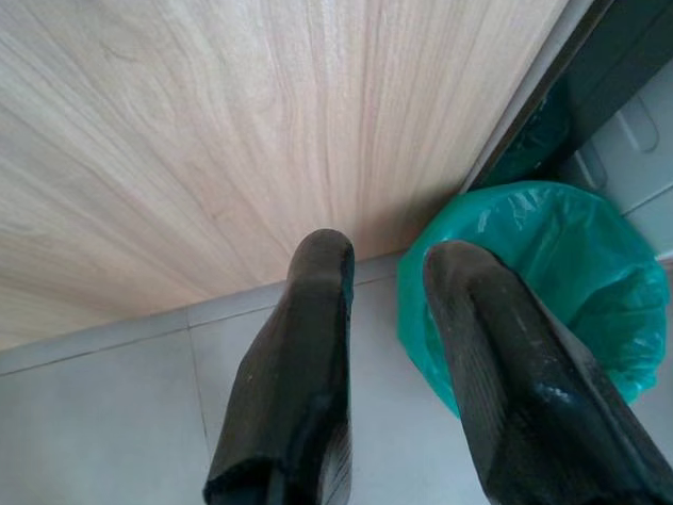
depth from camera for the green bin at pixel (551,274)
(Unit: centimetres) 52.0cm
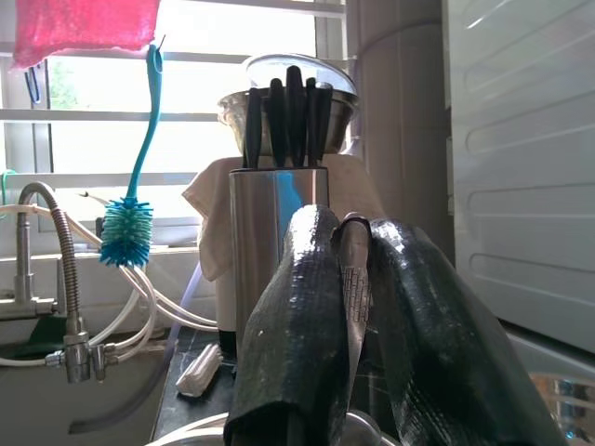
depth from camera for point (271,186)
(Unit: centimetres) 39.3cm
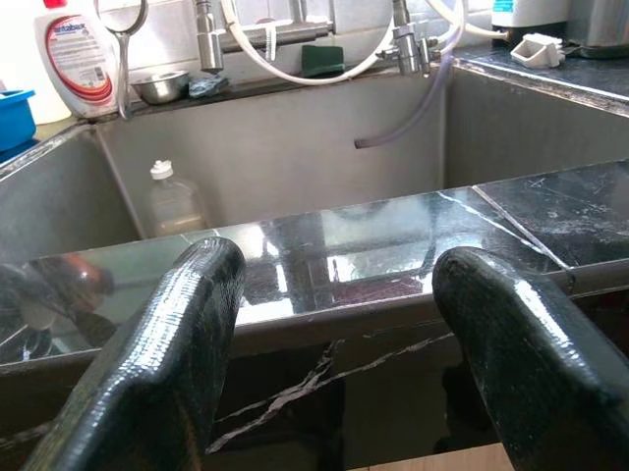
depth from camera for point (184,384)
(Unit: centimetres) 6.1cm
